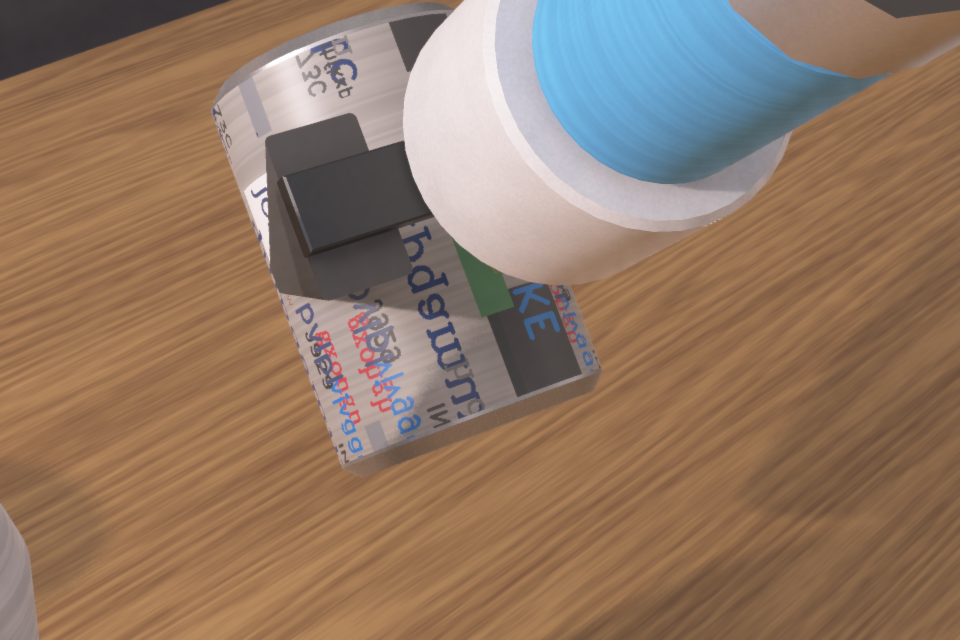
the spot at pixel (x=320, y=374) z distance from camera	18.7 inches
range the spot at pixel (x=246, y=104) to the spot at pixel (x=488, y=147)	5.3 inches
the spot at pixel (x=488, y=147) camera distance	13.8 inches
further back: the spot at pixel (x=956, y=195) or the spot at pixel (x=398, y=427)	the spot at pixel (x=956, y=195)
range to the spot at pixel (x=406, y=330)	17.9 inches
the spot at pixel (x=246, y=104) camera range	18.5 inches
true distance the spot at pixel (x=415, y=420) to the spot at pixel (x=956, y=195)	17.8 inches
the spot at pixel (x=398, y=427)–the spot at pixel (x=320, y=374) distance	1.2 inches
